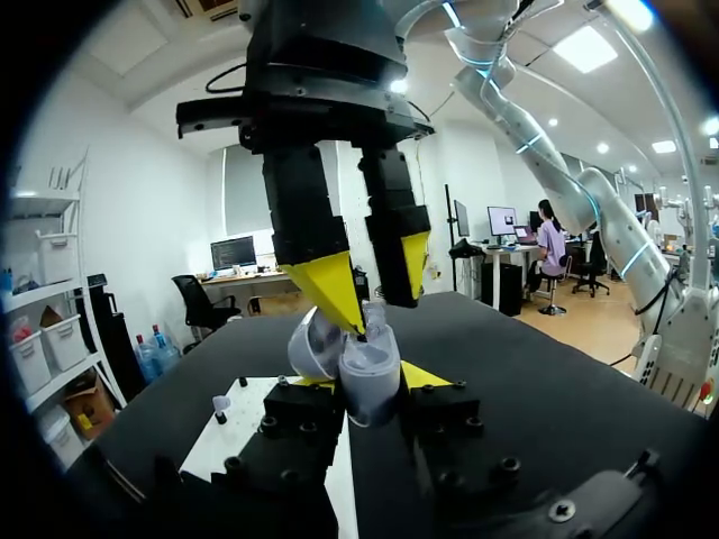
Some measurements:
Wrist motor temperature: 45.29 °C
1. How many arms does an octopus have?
An octopus has eight arms.
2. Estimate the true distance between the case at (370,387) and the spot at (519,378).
~0.24 m
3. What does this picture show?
Robot grippers with yellow fingertips handle small translucent containers above a dark table in a white office, with a white robot arm on the right and a person seated at a desk behind.
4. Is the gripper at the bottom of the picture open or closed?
It is partly closed around a small translucent container.
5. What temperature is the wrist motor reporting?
45.29 °C
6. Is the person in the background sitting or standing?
Sitting
